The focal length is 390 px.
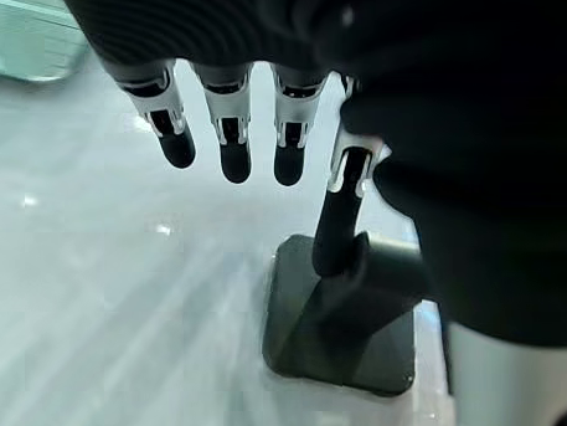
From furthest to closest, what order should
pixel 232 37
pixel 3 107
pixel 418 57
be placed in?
1. pixel 3 107
2. pixel 232 37
3. pixel 418 57

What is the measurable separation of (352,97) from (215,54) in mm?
37

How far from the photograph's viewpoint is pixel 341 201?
14.9 cm

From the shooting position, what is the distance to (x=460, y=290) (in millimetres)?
71

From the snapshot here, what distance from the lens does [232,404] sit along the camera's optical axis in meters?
0.168

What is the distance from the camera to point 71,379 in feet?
0.535

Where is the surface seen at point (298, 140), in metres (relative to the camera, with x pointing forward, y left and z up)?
(0.164, -0.006, 0.030)

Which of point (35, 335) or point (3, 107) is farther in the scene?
point (3, 107)

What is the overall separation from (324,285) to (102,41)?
0.138 metres

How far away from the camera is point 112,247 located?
0.198m

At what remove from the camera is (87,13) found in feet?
0.254

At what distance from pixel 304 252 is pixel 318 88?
3.91 inches

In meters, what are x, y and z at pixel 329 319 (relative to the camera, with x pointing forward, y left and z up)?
(0.183, -0.022, -0.051)

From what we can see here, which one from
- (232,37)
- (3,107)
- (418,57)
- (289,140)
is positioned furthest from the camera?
(3,107)

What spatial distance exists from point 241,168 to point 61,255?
102 millimetres

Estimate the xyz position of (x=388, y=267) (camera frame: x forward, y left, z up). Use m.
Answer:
(0.145, -0.039, -0.021)

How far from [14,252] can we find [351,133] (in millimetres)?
189

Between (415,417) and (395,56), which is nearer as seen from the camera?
(395,56)

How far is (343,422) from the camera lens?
0.171 meters

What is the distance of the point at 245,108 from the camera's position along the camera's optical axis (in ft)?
0.495

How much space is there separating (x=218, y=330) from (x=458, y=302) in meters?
0.133

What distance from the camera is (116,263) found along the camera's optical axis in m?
0.193

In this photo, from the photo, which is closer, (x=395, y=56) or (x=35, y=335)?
(x=395, y=56)
